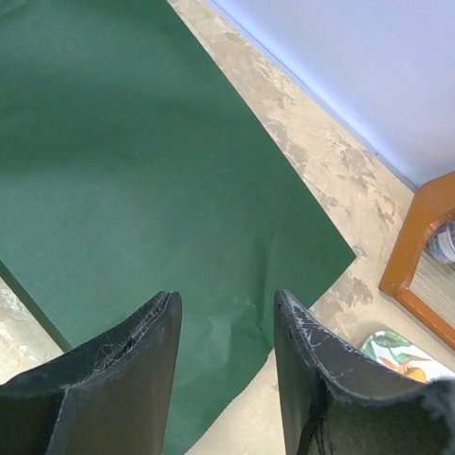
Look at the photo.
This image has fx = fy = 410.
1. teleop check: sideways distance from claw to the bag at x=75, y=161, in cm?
left 11.9 centimetres
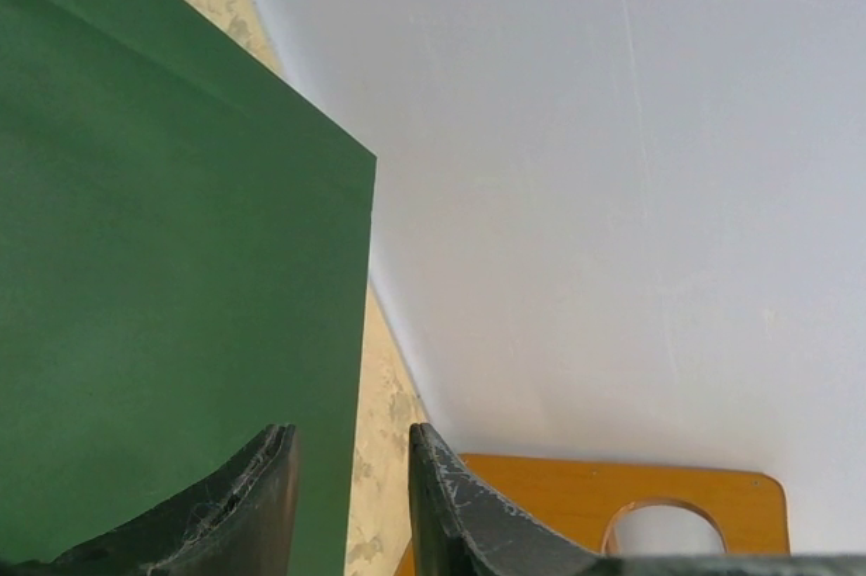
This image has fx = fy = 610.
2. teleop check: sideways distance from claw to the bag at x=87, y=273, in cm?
left 9.9 centimetres
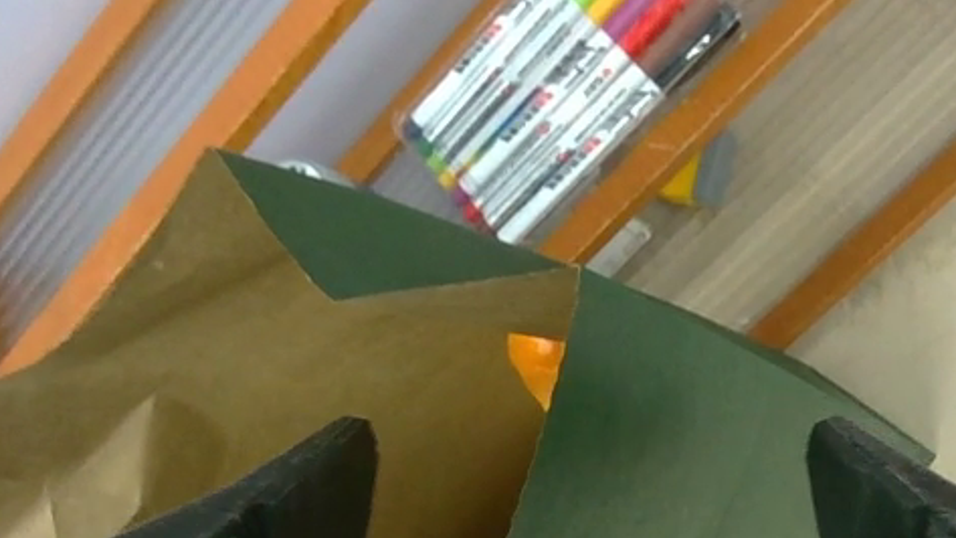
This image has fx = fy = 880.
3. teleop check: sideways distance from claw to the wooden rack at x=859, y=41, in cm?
right 14.9 centimetres
